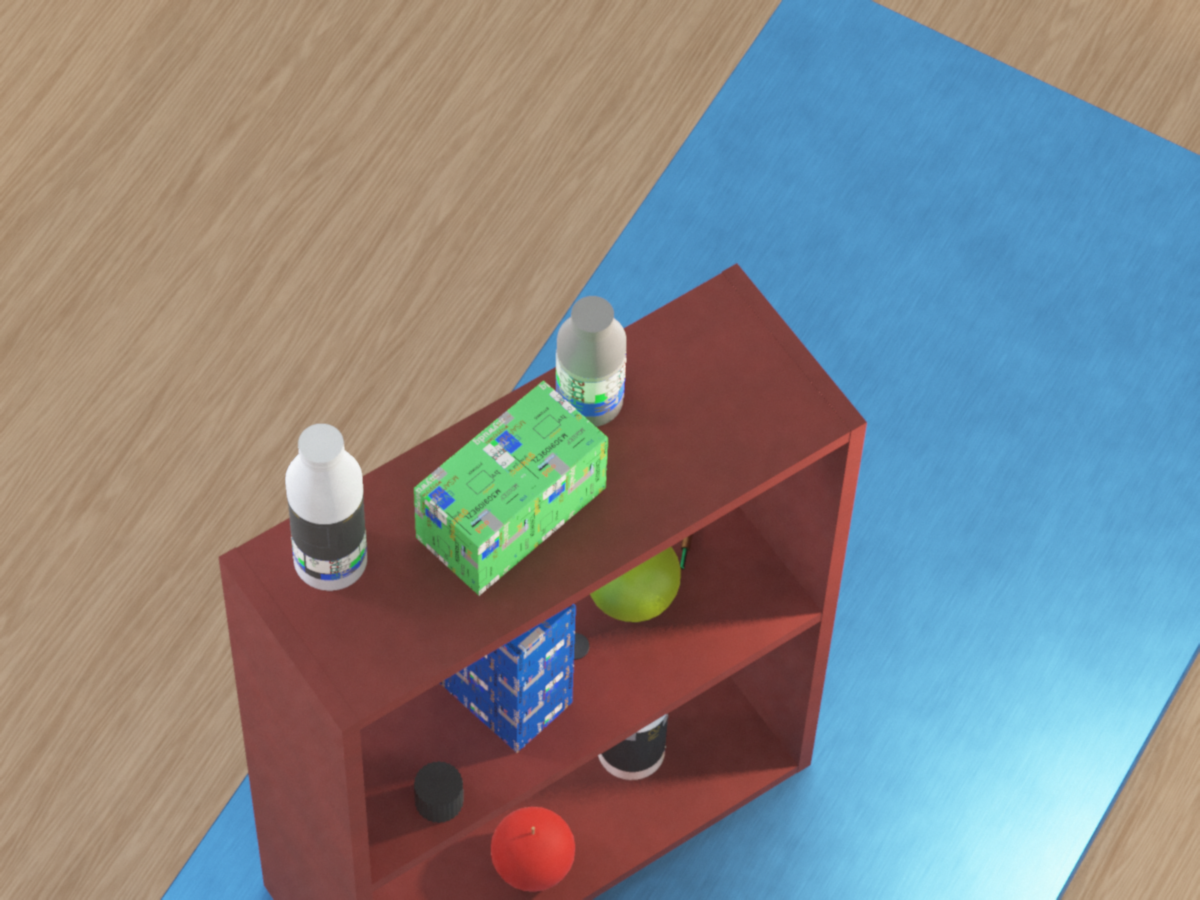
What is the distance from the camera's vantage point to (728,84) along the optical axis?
11.797ft

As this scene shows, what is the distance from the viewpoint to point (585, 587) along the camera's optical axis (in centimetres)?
267.0

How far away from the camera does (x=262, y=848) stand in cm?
309.7

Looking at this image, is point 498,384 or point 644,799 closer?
point 644,799

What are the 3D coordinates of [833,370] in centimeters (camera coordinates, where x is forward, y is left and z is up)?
(344.1, -21.1, 7.2)

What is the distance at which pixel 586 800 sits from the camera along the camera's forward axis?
3208mm

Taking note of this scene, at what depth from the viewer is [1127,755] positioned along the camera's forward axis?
3255 mm

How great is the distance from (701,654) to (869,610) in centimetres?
39.0

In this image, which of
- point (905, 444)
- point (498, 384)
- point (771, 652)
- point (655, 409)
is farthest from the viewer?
point (498, 384)

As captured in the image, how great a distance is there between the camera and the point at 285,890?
310.2 centimetres

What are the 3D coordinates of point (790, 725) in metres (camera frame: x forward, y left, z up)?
(3.193, -0.160, -0.231)

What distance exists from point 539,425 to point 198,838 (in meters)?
1.400

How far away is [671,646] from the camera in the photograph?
296.5 centimetres

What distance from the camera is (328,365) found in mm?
4221

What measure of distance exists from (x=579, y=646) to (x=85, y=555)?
1.256 meters

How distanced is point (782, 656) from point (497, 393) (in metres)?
1.142

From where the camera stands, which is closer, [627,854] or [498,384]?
[627,854]
